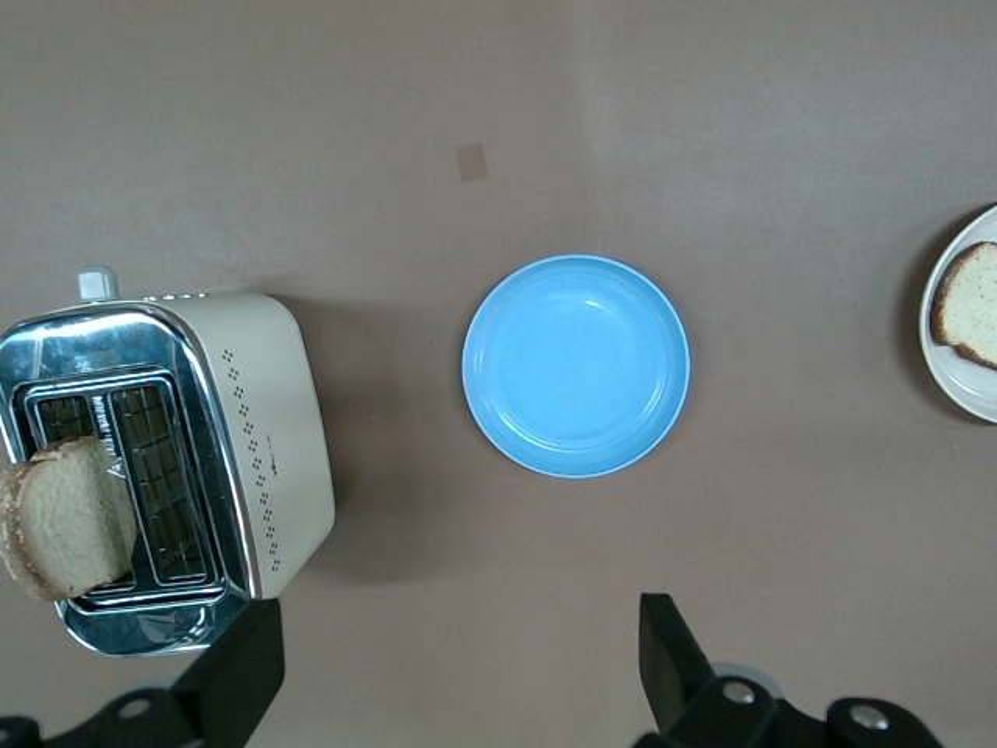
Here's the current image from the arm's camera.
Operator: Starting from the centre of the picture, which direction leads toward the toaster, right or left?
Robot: left
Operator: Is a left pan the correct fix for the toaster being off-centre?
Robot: yes
